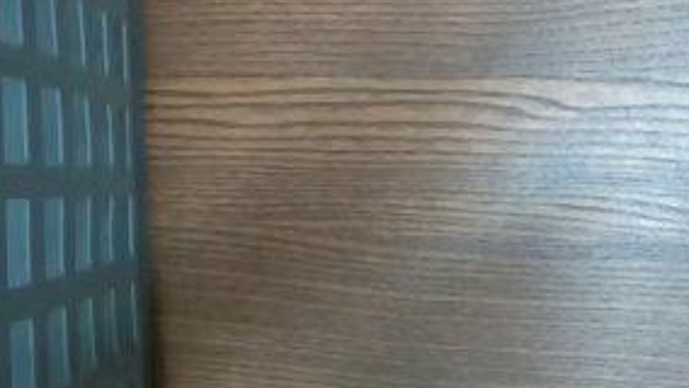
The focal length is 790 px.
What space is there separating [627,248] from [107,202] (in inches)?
8.72

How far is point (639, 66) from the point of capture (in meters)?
0.338

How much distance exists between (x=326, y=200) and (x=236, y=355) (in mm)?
85

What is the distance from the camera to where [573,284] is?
13.61 inches

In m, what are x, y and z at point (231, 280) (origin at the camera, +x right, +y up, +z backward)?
(-0.053, -0.040, -0.376)

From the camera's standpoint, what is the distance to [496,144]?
1.150ft

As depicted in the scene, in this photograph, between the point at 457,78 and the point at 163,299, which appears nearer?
the point at 457,78

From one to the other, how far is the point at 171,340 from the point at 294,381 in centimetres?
6.3

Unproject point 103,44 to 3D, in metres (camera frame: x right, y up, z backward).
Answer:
(-0.099, 0.062, -0.326)

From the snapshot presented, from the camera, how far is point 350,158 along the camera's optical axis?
36.3 cm

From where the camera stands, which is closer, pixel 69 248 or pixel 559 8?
pixel 69 248

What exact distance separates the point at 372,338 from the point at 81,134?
156mm

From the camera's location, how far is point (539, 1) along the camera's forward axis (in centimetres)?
34.6

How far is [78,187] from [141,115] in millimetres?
88

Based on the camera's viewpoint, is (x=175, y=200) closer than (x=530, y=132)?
No

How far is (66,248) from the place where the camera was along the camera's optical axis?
0.283m

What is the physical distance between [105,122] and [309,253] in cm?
10.8

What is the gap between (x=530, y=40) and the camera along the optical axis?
13.65 inches

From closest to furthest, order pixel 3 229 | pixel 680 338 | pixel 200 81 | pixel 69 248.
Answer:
1. pixel 3 229
2. pixel 69 248
3. pixel 680 338
4. pixel 200 81

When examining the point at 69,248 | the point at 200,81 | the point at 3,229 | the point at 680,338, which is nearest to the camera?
the point at 3,229

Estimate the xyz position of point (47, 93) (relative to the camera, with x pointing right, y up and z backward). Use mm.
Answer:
(-101, 35, -271)

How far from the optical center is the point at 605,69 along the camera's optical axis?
341 mm

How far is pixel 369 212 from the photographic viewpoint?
0.362 meters
